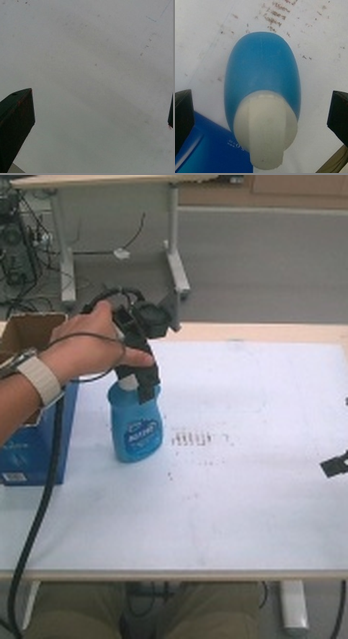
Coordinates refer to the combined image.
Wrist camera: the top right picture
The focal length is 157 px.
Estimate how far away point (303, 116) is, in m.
0.282
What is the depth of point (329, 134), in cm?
29.0
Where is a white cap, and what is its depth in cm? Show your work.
Position in the image: (265, 130)
Edges: (246, 97), (283, 154)
Apparent size = √((283 − 246)² + (154 − 97)²) = 68 px
Real size ≈ 3.3 cm
Depth = focal length × real size / apparent size = 157 × 3.3 / 68 = 7.6 cm
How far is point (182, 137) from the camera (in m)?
0.085
